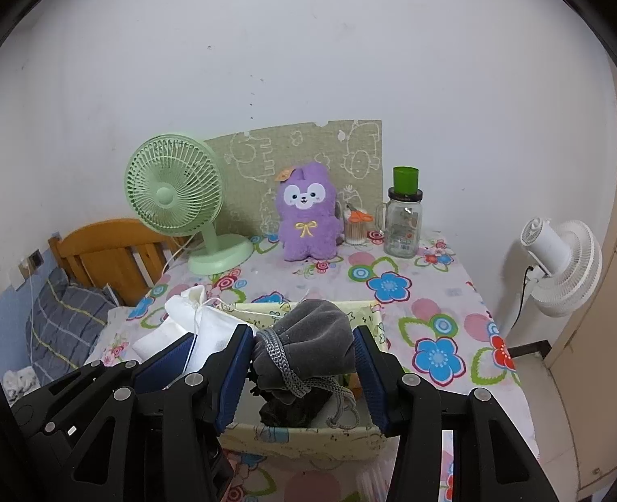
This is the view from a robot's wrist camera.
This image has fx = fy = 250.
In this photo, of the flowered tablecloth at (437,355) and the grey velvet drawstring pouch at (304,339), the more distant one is the flowered tablecloth.
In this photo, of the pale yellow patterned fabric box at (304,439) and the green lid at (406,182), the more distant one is the green lid.
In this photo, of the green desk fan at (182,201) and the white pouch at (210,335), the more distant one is the green desk fan.
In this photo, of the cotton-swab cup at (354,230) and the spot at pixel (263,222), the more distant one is the spot at pixel (263,222).
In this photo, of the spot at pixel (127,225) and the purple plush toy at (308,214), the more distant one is the spot at pixel (127,225).
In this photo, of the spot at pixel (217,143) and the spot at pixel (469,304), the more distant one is the spot at pixel (217,143).
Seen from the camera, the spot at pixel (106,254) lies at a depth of 0.75 m.
